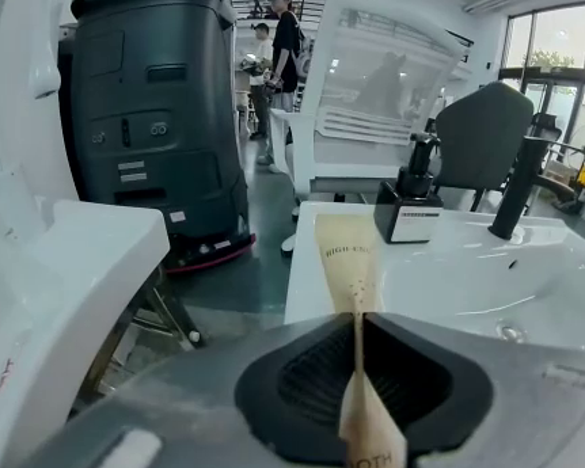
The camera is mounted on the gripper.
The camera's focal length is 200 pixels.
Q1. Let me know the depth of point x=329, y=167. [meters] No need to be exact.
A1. Its depth is about 0.54 m.

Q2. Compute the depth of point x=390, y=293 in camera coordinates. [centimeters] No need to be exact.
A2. That's 18 cm.

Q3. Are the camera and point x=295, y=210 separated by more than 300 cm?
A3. no

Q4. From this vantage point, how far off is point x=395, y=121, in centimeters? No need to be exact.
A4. I'd say 52 cm.

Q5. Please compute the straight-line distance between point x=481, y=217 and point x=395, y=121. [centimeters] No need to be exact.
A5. It's about 42 cm.

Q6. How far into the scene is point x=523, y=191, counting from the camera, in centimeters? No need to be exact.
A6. 18 cm, roughly.

